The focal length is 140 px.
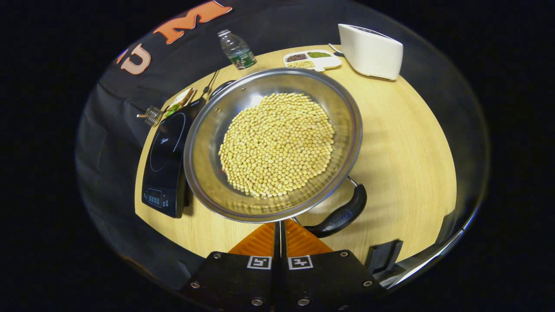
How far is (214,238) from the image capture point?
0.676 ft

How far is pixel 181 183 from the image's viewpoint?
0.749ft

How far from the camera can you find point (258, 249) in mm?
77

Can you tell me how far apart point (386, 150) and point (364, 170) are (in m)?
0.060

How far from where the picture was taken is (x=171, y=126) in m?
0.308

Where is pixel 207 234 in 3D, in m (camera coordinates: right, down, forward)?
(-0.143, 0.170, 0.213)

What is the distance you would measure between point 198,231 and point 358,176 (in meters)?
0.323

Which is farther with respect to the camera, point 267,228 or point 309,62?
point 309,62

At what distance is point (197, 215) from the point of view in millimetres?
235

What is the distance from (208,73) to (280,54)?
438 mm

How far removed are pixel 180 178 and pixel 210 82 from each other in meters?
0.484

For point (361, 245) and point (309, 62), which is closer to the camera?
point (361, 245)

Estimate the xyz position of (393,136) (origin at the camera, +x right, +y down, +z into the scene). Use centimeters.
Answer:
(20.3, -4.6, 17.9)

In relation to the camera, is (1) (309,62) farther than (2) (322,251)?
Yes

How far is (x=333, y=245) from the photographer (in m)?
0.152

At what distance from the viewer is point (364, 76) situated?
0.804 feet

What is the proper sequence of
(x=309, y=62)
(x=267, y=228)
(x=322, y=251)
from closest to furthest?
(x=322, y=251) < (x=267, y=228) < (x=309, y=62)

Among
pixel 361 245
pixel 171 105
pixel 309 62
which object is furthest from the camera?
pixel 171 105

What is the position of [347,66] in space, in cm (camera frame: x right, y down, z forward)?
(20.2, -30.7, 27.6)

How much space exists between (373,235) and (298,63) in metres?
0.478

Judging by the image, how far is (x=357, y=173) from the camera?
182 mm

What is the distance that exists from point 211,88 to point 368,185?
588mm

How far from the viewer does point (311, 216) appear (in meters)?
0.182
